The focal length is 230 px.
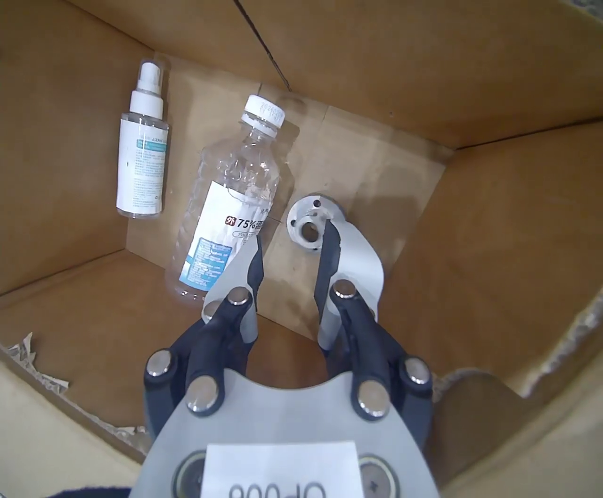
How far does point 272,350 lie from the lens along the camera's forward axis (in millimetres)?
223

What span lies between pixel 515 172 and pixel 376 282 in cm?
8.1

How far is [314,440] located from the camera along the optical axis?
0.169 ft

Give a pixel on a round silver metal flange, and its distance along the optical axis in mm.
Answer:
[302, 219], 191 mm

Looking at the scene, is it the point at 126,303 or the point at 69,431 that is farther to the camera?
the point at 126,303

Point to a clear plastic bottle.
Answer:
[236,208]

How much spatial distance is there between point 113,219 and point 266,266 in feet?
0.590

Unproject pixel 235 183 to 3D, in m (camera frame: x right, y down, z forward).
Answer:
(-0.042, -0.040, 0.162)

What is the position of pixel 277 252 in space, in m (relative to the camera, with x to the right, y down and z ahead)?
(-0.017, 0.013, 0.229)

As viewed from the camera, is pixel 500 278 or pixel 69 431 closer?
pixel 500 278

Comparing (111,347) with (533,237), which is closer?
(533,237)

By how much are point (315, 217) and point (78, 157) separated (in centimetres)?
21.0

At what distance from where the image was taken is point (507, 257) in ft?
0.272

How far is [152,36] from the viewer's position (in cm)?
16.1

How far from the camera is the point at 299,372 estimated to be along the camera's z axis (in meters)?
0.212

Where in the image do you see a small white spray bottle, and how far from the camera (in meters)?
(142, 156), 0.209 meters

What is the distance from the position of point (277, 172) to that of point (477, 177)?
13.6 cm

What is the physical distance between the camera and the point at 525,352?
0.202 ft

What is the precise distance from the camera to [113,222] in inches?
9.73

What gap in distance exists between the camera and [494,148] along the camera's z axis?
11.5 cm
